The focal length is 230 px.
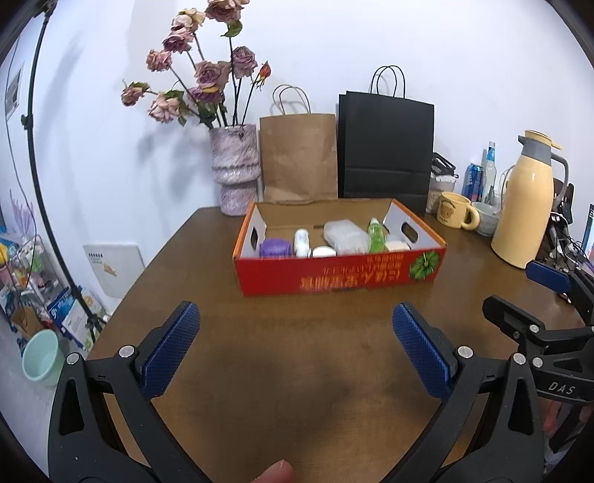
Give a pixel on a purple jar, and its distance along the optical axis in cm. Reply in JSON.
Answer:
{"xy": [274, 248], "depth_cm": 37.8}

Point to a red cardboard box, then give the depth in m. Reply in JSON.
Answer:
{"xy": [334, 276], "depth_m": 0.314}

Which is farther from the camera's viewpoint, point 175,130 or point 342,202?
point 175,130

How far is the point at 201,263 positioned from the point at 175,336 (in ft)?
1.150

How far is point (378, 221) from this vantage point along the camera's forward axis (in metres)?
0.494

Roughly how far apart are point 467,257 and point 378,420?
40.3 centimetres

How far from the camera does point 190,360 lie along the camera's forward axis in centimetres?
22.0

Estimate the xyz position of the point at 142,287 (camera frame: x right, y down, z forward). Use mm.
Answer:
(-272, 93, 333)

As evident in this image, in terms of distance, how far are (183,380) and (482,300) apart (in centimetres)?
44.9

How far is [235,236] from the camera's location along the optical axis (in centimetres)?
49.8

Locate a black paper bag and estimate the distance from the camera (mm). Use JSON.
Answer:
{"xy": [386, 148], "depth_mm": 518}

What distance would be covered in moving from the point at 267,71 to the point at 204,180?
0.415 metres

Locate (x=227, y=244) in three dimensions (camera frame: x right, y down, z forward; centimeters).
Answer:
(-14.4, 2.0, 46.8)

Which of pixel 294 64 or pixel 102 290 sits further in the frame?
pixel 102 290

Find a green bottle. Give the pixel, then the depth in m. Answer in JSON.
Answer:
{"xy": [377, 236], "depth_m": 0.423}

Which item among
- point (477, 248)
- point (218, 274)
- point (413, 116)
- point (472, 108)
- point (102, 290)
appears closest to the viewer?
point (218, 274)

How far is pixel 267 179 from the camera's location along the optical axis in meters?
0.620

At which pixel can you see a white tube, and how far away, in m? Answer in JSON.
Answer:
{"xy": [301, 241], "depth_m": 0.414}

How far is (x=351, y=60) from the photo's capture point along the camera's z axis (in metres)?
0.494

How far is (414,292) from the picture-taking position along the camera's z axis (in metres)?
0.317

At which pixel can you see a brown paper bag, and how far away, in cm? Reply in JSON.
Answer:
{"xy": [299, 156], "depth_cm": 57.5}

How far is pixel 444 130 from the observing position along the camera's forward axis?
57.8cm

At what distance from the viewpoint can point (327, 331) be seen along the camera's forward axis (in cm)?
26.6
